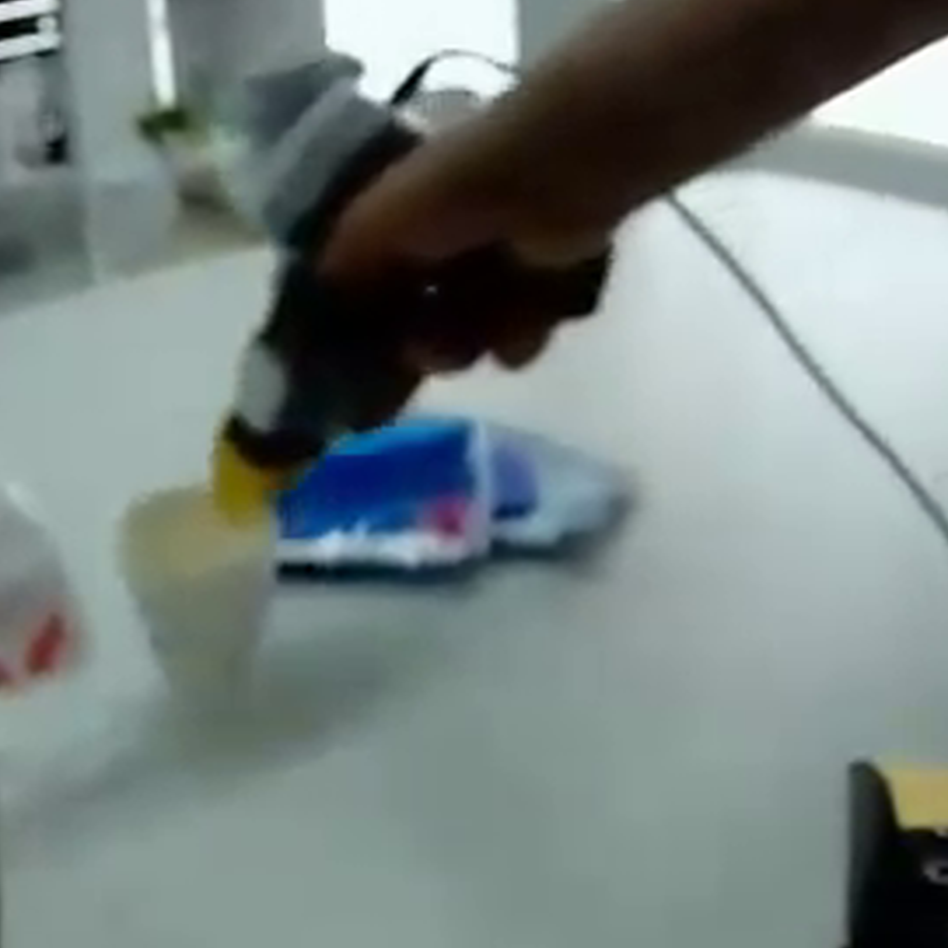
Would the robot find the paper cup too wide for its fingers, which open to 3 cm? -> Yep
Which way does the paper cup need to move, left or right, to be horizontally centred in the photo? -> right
